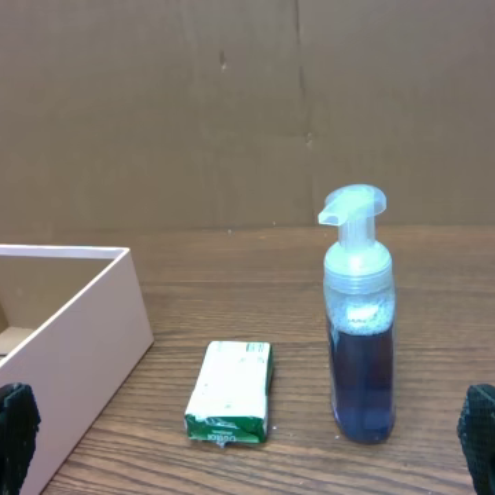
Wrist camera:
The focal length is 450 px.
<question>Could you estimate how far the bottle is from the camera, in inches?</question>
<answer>10.1 inches</answer>
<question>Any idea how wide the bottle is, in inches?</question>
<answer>1.6 inches</answer>
